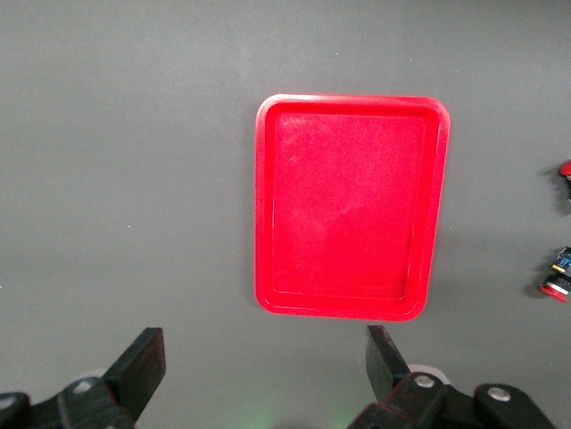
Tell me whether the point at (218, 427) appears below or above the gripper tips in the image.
below
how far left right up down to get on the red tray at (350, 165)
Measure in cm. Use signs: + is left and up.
[-10.1, 10.9]
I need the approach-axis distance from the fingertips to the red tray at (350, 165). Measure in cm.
36.0
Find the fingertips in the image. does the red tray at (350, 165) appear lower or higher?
higher
